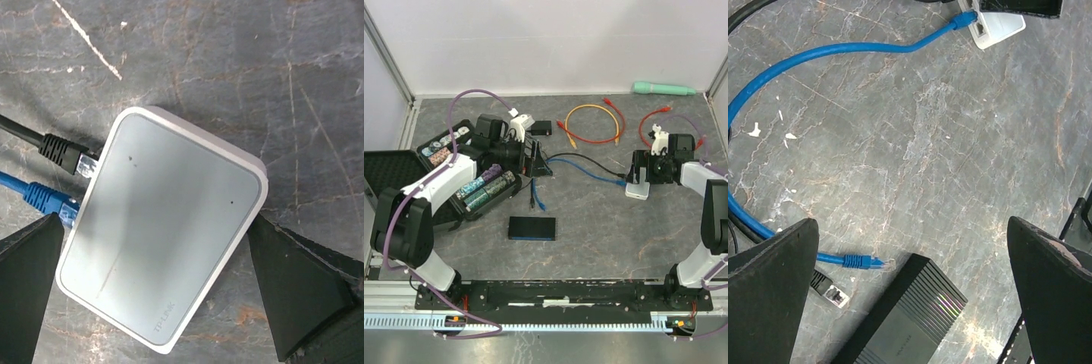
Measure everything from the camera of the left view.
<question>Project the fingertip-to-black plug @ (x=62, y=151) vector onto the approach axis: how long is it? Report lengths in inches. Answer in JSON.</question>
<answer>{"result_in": 1.2}</answer>
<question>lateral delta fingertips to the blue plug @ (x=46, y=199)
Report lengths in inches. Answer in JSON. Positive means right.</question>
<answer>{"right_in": -2.1}</answer>
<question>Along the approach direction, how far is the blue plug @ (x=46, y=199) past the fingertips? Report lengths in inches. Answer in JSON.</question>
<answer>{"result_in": 0.6}</answer>
